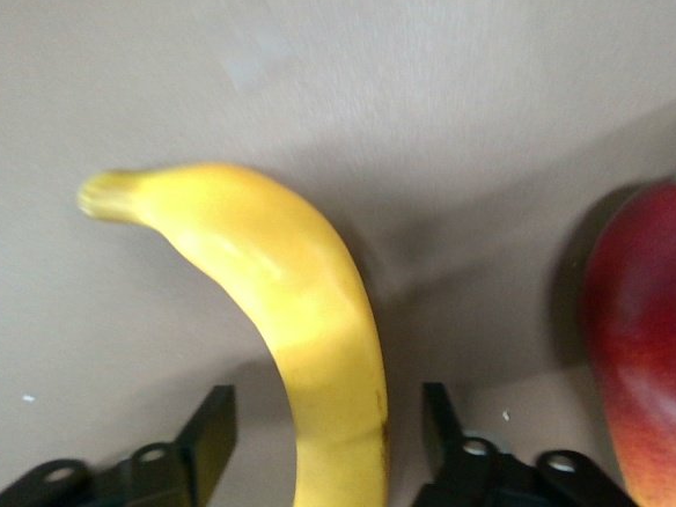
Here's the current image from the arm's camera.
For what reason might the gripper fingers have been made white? The gripper fingers are black, not white.
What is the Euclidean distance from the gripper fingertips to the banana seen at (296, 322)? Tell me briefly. 0.043 meters in a straight line.
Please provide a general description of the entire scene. A curved yellow banana lies on a plain greyish-beige surface, with its lower part positioned between two black gripper fingers. At the right edge, a rounded red fruit with an orange-yellow tint near the bottom is partly visible. Soft shadows fall across the surface, which also bears a few tiny pale specks.
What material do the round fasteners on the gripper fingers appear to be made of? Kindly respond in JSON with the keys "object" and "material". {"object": "round fasteners on the gripper fingers", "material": "metal"}
